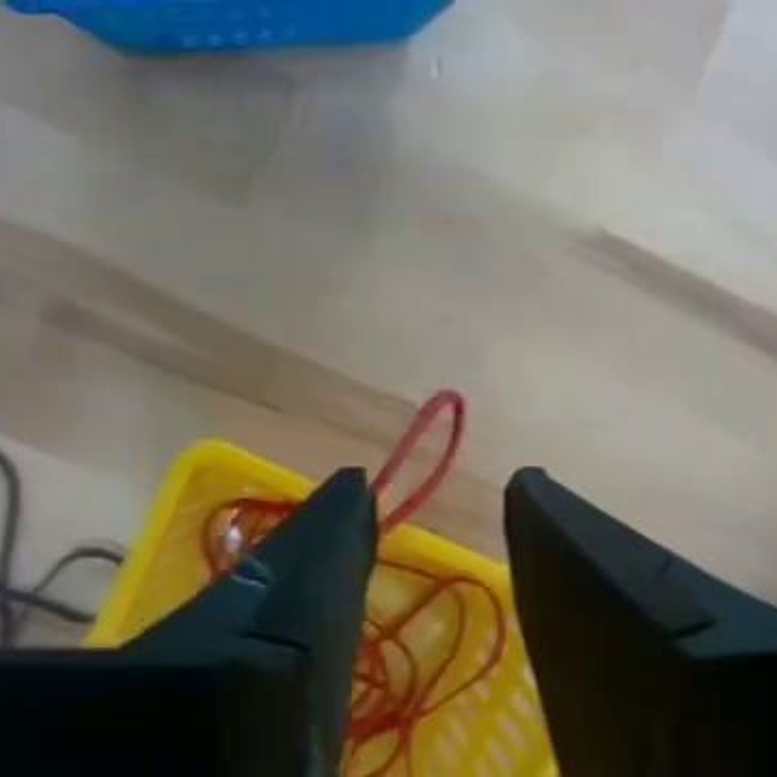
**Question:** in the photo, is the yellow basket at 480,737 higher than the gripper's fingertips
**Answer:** no

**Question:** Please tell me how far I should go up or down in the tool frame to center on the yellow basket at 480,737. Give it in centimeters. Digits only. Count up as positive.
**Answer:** -12.0

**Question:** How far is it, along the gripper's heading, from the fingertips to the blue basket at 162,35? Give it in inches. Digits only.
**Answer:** 4.1

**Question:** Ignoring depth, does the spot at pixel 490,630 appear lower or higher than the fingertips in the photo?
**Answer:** lower

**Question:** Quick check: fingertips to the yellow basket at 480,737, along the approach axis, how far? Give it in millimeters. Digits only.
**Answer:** 65

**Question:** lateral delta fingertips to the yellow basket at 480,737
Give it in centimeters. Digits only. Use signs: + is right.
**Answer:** +1.9

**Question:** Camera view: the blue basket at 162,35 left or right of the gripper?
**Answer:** left

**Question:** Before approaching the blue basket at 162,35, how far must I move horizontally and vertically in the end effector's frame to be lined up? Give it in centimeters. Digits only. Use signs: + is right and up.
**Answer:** -6.8, +7.6

